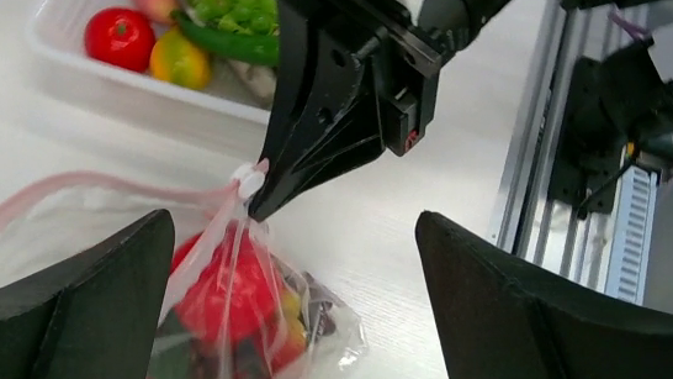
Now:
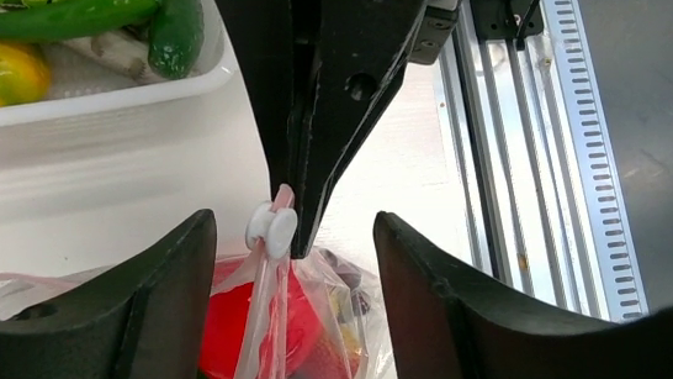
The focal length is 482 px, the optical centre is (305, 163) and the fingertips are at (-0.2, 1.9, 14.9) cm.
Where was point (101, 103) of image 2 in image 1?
[234, 109]
